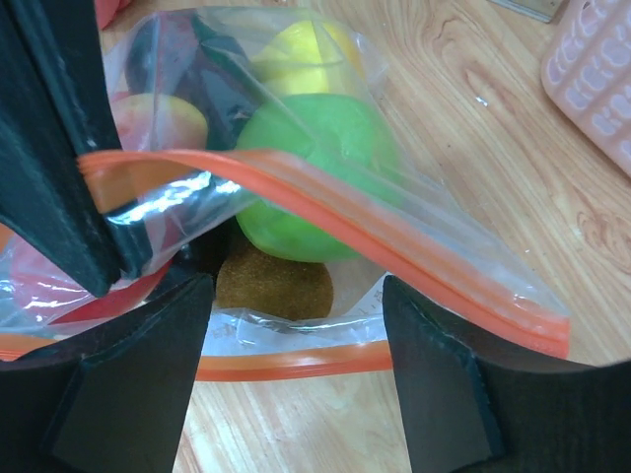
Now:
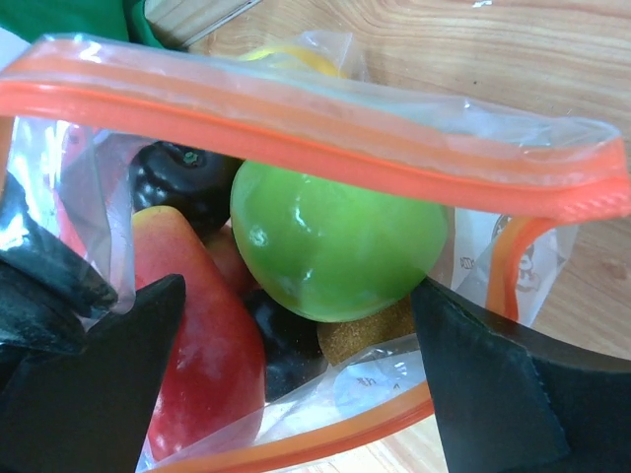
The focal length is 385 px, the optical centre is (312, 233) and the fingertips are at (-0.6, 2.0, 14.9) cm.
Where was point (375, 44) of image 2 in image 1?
[400, 63]
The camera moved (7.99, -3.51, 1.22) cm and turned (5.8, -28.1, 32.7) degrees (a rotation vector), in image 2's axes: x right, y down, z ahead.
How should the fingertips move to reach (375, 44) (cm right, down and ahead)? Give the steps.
Same point in image 1: (400, 63)
Lens distortion: small
With the camera's turn undone = (400, 63) rotated by (-5.8, 28.1, -32.7) degrees = (495, 0)
Disparity in x = 495 - 375 = 120 px
Pixels from centre = 495 - 312 = 183 px
Depth = (focal length * move right - pixels from centre * move ahead) / disparity = (385 * 7.99 - 183 * 1.22) / 120 = (3076.15 - 223.26) / 120 = 2852.89 / 120 = 23.8 cm
Right of the camera = (x - centre x) * depth / focal length = (375 - 312) * 23.8 / 385 = 3.9 cm
Down from the camera = (y - centre y) * depth / focal length = (44 - 233) * 23.8 / 385 = -11.7 cm
From the fingertips = (right, down, depth) - fingertips = (3.9, -11.7, 23.8) - (-0.6, 2.0, 14.9) = (4.5, -13.7, 8.9) cm
Is that point where the fingertips would close? no
